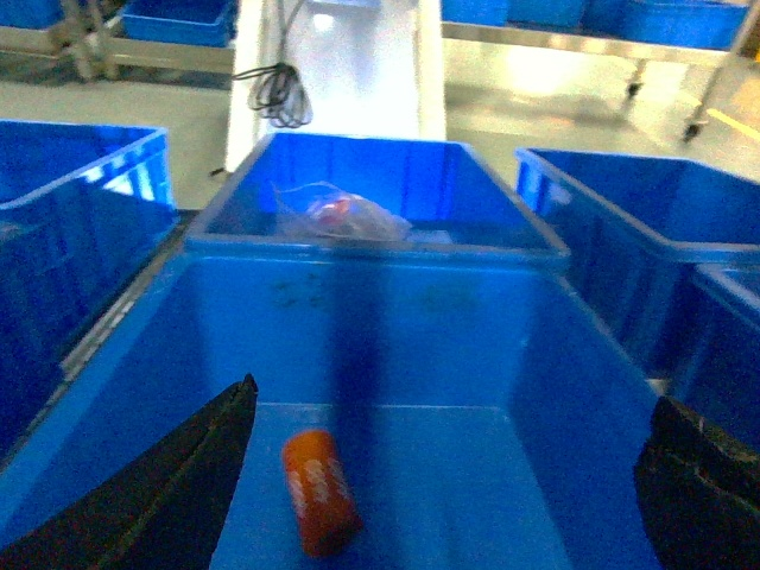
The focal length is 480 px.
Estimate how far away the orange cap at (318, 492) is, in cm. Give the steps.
Real span ≈ 3.9 cm
Edges: (292, 499), (346, 485)
Span in pixels = √((346 − 292)² + (499 − 485)²) = 56 px
Depth = focal length × real span ÷ span in pixels = 480 × 3.9 ÷ 56 = 33.4 cm
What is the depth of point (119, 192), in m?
0.64
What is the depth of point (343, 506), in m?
0.33
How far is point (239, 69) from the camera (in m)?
1.11
